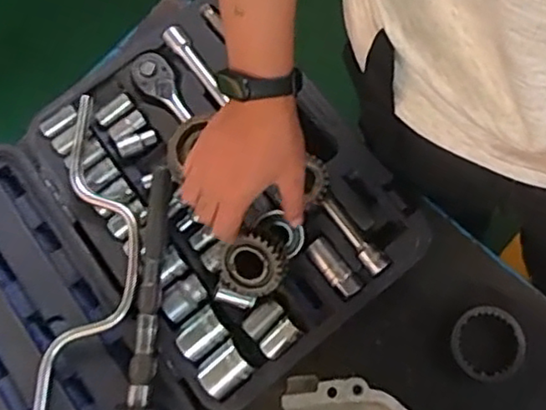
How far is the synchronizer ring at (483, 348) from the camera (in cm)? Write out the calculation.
Opposite edges: (449, 343), (527, 343)
Actual span: about 7.7 cm
Apparent span = 527 - 449 = 78 px
Focal length: about 630 px
Depth = focal length * actual span / apparent span = 630 * 7.7 / 78 = 62.2 cm
